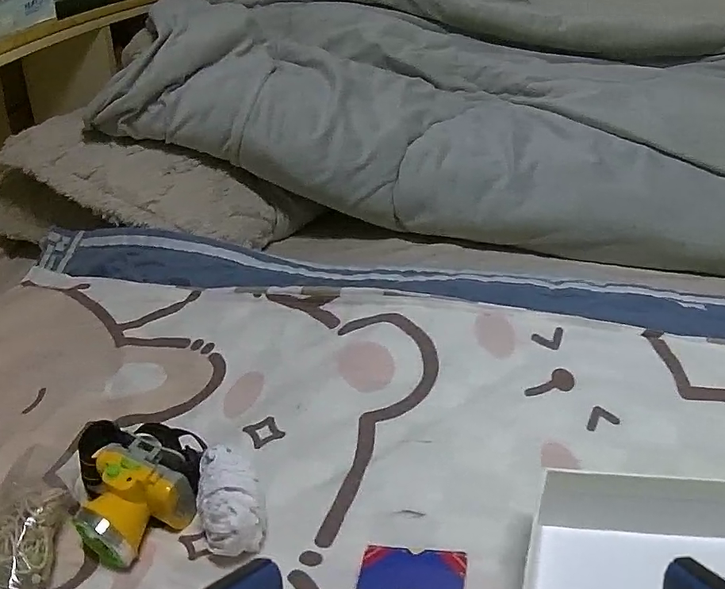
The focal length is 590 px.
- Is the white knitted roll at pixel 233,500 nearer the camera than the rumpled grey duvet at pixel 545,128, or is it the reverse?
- The white knitted roll sits closer.
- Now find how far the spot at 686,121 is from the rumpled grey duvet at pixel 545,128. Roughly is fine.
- Just about 0.17 metres.
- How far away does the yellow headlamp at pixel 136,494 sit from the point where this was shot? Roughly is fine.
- Roughly 0.35 metres from the viewpoint.
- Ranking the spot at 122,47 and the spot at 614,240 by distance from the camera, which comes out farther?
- It would be the spot at 122,47.
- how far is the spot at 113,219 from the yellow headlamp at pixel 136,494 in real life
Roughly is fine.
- 0.40 metres
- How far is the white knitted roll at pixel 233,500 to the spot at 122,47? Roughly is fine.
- About 1.01 metres, straight-line.
